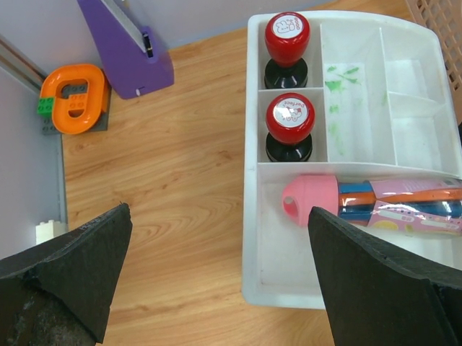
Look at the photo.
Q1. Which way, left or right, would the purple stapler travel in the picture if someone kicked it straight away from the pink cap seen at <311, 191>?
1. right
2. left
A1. 2. left

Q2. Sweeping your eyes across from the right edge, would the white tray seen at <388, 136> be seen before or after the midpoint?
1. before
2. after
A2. 1. before

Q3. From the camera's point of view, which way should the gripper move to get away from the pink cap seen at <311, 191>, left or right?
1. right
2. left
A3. 2. left

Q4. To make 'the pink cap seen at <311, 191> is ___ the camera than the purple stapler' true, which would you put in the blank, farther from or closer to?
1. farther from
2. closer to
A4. 2. closer to

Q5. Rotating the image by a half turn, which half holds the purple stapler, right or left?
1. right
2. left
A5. 1. right

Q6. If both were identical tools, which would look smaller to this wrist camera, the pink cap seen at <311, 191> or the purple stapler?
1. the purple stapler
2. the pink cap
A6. 1. the purple stapler

